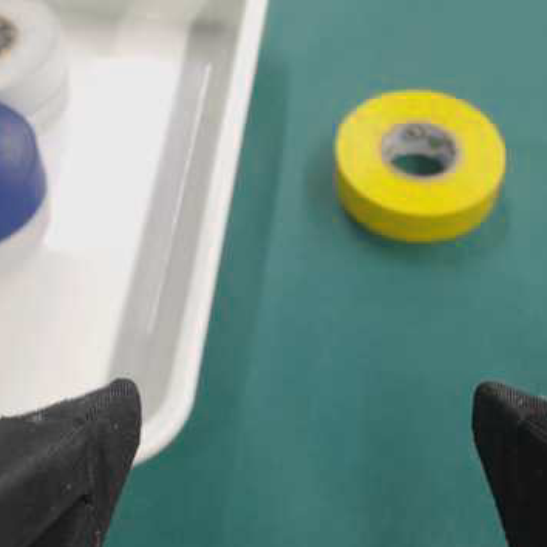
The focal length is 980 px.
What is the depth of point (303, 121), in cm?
46.8
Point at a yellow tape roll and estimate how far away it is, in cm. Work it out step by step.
Pixel: (419, 155)
Endpoints: (337, 166), (504, 166)
Apparent size = 504 - 337 = 167 px
Real size: about 7.3 cm
Distance from the camera = focal length * real size / apparent size = 980 * 7.3 / 167 = 42.8 cm
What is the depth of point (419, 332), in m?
0.41
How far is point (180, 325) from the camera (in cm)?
35.8
